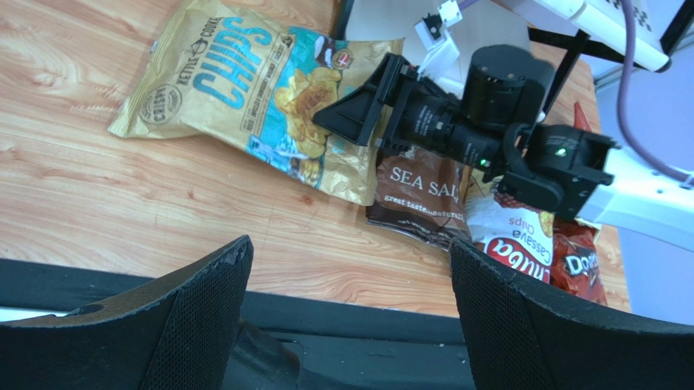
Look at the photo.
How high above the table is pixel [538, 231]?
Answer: 8.6 cm.
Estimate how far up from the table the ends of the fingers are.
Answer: 26.3 cm.
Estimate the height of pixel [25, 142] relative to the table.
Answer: 0.0 cm.
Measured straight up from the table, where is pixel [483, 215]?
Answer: 4.0 cm.
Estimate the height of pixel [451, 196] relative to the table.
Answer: 5.7 cm.
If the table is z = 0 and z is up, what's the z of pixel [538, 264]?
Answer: 8.2 cm.
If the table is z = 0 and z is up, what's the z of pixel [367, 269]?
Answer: 0.0 cm.
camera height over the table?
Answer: 39.3 cm.
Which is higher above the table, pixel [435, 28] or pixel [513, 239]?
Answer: Pixel [435, 28].
